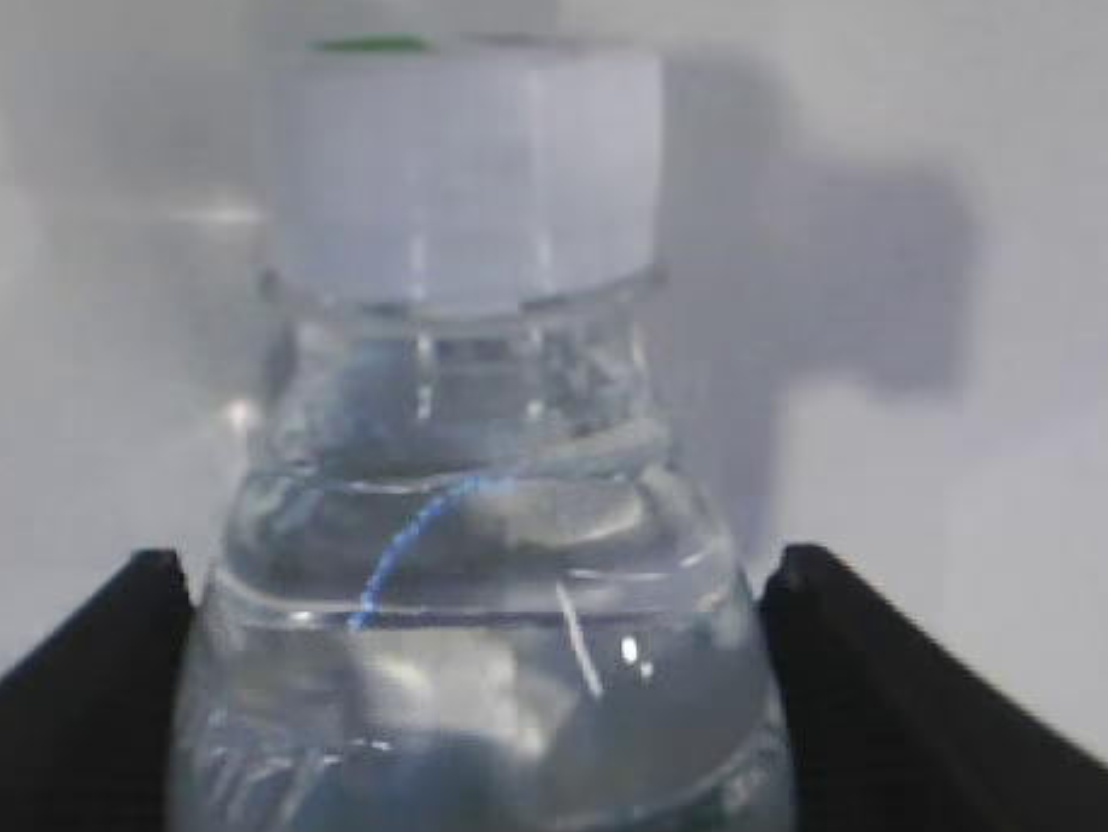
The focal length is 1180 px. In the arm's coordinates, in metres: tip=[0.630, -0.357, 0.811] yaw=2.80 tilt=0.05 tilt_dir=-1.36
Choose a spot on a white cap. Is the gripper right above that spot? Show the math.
White cap: at (460, 163)
Where the gripper would land: (473, 582)
Offset right in the picture ≈ -0.001 m
Offset up in the picture ≈ 0.042 m
Picture right, in the arm's axes = (cos(yaw), sin(yaw)) = (cos(2.80), sin(2.80)) = (-0.942, 0.335)
Picture up, in the arm's axes = (-sin(yaw), cos(yaw)) = (-0.335, -0.942)
Move = offset right * picture right + offset up * picture up = -0.001 * (-0.942, 0.335) + 0.042 * (-0.335, -0.942) = (-0.013, -0.040) m
New position = tip + move = (0.630, -0.357) + (-0.013, -0.040) = (0.617, -0.397) m
Distance to move = sqrt((-0.013)^2 + (-0.040)^2) = 0.042 m
Lined up (within 0.02 m)? 0.042 >= 0.02, so no
